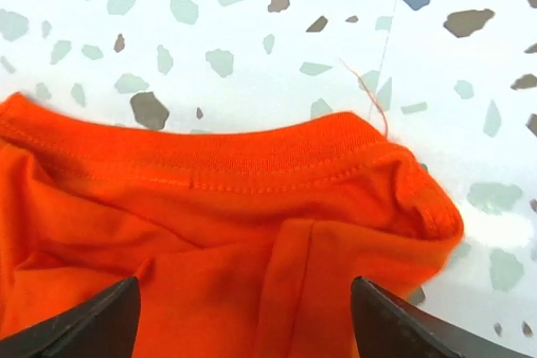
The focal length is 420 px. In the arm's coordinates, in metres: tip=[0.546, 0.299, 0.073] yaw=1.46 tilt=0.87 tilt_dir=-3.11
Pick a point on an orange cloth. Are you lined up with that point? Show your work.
Orange cloth: at (245, 233)
Going straight down, the gripper lands at: (259, 274)
Gap right in the image ≈ -0.007 m
Gap up in the image ≈ 0.019 m
Image right, in the arm's axes = (cos(yaw), sin(yaw)) = (cos(1.46), sin(1.46)) = (0.111, 0.994)
Image up, in the arm's axes = (-sin(yaw), cos(yaw)) = (-0.994, 0.111)
Move = gap right × image right + gap up × image up = -0.007 × (0.111, 0.994) + 0.019 × (-0.994, 0.111) = (-0.020, -0.005) m
Target = tip + move = (0.546, 0.299) + (-0.020, -0.005) = (0.526, 0.294) m
Length of the move = √((-0.020)² + (-0.005)²) = 0.021 m
Lined up (within 0.02 m)? 0.021 ≥ 0.02, so no
